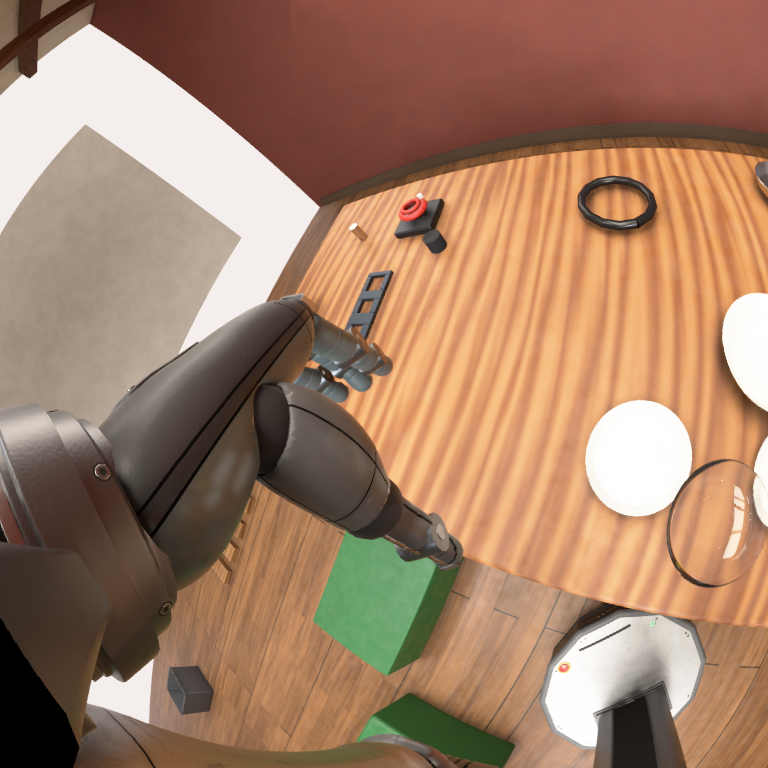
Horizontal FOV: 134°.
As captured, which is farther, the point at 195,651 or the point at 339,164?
the point at 339,164

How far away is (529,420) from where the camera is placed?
1.744ft

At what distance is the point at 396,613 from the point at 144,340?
18.803ft

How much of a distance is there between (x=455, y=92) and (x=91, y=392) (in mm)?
6311

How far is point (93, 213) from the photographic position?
342.0cm

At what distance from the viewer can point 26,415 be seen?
3.5 centimetres

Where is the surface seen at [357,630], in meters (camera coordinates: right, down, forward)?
(-0.112, 1.046, 1.121)

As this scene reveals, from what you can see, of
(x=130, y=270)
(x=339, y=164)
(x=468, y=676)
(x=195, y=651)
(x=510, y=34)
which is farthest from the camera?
(x=130, y=270)

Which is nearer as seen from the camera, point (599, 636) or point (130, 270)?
point (599, 636)

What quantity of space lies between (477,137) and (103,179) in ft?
19.30

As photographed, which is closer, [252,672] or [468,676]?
[468,676]

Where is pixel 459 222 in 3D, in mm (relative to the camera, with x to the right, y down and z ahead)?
(213, -456, 836)

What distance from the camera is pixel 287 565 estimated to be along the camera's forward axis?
1.84 metres

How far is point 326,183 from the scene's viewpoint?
132.74 inches

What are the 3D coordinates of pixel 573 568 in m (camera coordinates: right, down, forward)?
(0.289, 0.281, 0.389)

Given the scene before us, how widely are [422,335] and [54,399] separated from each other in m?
6.05

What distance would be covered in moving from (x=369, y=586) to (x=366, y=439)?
1.36m

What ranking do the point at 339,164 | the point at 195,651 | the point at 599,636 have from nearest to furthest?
the point at 599,636 → the point at 195,651 → the point at 339,164

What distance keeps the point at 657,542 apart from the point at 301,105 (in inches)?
146.61

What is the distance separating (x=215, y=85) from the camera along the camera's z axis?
2.07 meters

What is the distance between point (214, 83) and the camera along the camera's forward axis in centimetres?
204.2

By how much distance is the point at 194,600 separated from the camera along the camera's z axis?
7.494 feet

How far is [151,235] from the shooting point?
171.40 inches
